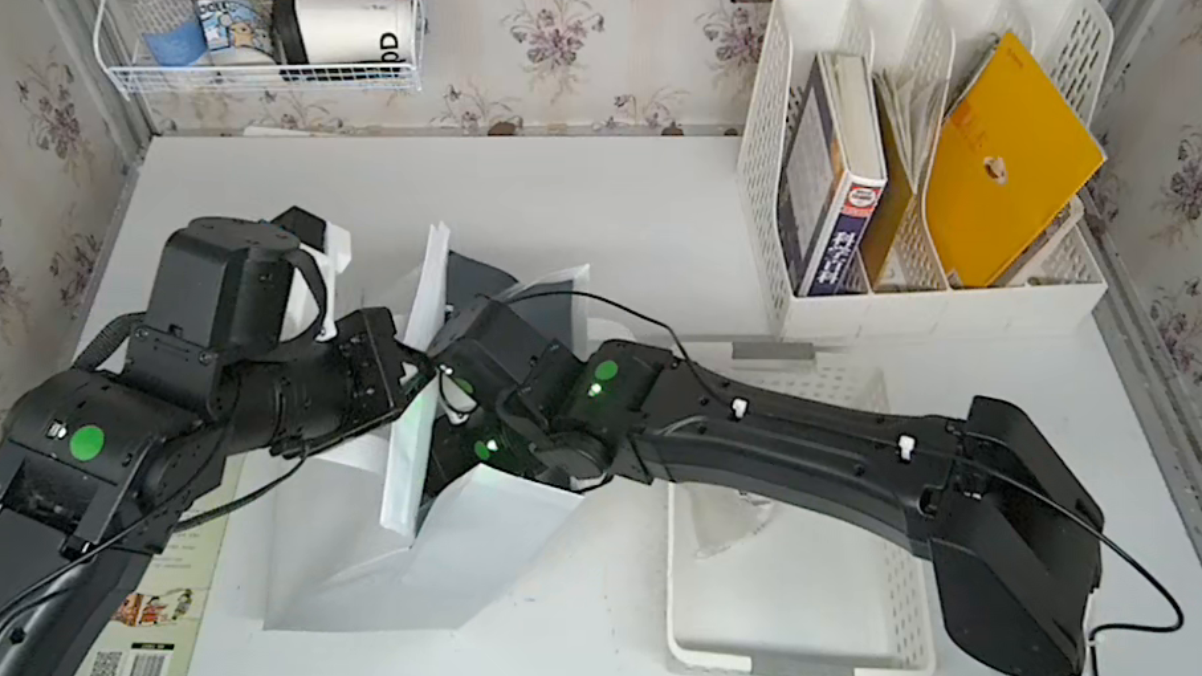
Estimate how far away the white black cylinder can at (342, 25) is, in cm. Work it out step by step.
Opposite edges: (269, 25), (414, 25)
Physical size: about 13.7 cm
Size in pixels = 414 - 269 = 145 px
Focal length: about 970 px
Depth = focal length * physical size / size in pixels = 970 * 13.7 / 145 = 91.6 cm
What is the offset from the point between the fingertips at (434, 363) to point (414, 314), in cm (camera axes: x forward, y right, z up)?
0.5, -1.5, 3.3
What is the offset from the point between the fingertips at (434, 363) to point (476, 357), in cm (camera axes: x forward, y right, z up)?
-3.4, 3.3, 0.9
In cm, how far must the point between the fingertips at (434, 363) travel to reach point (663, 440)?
18.3
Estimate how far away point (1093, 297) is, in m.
0.989
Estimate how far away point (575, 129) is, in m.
1.267
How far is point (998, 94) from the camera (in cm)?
99.9
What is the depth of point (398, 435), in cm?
61.5
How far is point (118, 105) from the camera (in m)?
1.196
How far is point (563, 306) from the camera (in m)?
0.841
